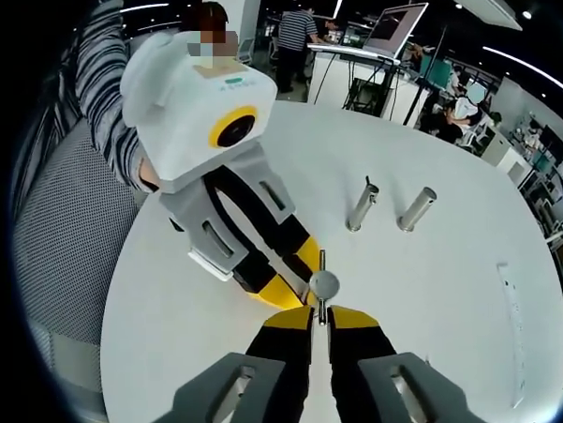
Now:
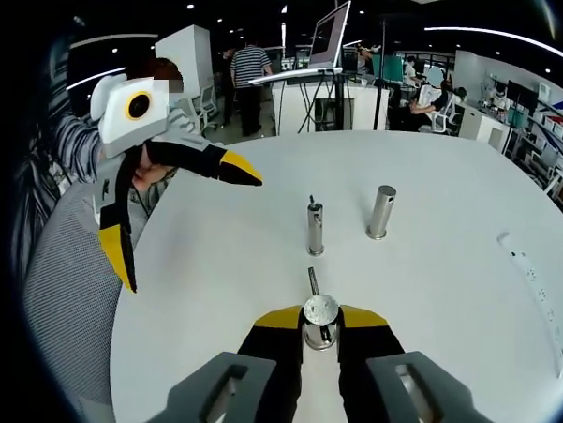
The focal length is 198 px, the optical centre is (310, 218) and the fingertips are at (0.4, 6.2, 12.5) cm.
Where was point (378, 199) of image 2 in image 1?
[420, 198]
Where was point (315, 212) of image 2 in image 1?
[371, 193]
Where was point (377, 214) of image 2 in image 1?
[414, 210]
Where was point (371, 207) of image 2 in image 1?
[408, 201]
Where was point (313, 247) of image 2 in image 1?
[352, 222]
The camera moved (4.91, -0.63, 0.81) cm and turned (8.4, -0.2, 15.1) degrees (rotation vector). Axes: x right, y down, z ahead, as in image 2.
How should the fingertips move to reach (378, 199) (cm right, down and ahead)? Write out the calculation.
In image 1: (420, 198)
Lens distortion: too large to triangulate
Depth by eye ≈ 19.7 cm
Right of the camera ≈ 7.1 cm
Down from the camera ≈ -2.0 cm
Offset = (right, down, depth) - fingertips = (7.1, -2.0, 19.7) - (0.4, 6.2, 12.5) = (6.7, -8.2, 7.2) cm
Between the fingers? no
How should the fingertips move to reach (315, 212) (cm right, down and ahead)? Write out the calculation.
In image 1: (371, 193)
Lens distortion: small
Without the rotation = (371, 193) rotated by (-8.4, 0.2, -15.1) degrees = (366, 207)
Shift in x = 366 - 315 = 51 px
Pixels from centre = 366 - 310 = 56 px
Depth = (focal length × move right - pixels from centre × move ahead) / shift = (198 × 4.91 - 56 × 0.81) / 51 = (972.18 - 45.36) / 51 = 926.82 / 51 = 18.2 cm
Right of the camera = (x - centre x) × depth / focal length = (315 - 310) × 18.2 / 198 = 0.5 cm
Down from the camera = (y - centre y) × depth / focal length = (212 - 218) × 18.2 / 198 = -0.6 cm
Offset = (right, down, depth) - fingertips = (0.5, -0.6, 18.2) - (0.4, 6.2, 12.5) = (0.1, -6.8, 5.7) cm
Between the fingers? no
